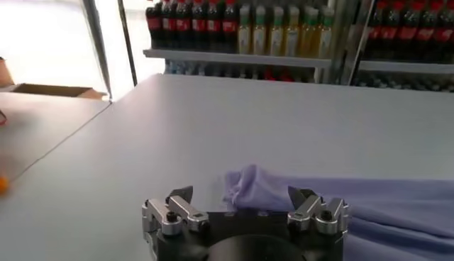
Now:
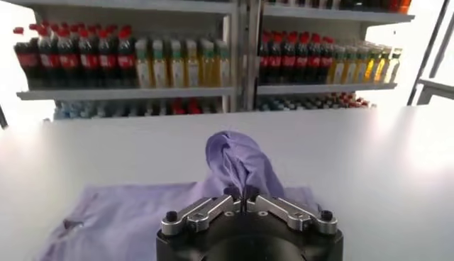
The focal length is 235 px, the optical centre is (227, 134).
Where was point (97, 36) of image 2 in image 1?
[207, 1]
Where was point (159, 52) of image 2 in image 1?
[261, 19]
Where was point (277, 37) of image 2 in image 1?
[397, 4]
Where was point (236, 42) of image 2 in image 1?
[342, 9]
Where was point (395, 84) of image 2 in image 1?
out of view
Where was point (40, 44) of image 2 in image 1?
[163, 8]
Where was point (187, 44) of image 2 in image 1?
[290, 10]
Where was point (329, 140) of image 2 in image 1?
[443, 127]
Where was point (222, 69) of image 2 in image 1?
[322, 39]
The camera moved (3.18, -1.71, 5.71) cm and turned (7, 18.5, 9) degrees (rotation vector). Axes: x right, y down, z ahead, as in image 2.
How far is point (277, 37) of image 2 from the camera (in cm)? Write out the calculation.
Same point in image 1: (397, 4)
Lens distortion: small
Corrected for the turn = (397, 4) rotated by (-7, -18.5, -9) degrees = (280, 39)
Parallax in x = 280 − 277 = 3 px, too small to triangulate
Depth ≈ 111.6 cm
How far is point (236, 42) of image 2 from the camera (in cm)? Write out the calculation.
Same point in image 1: (342, 9)
Lens distortion: small
Corrected for the turn = (342, 9) rotated by (-7, -18.5, -9) degrees = (239, 44)
Parallax in x = 239 − 236 = 3 px, too small to triangulate
Depth ≈ 103.8 cm
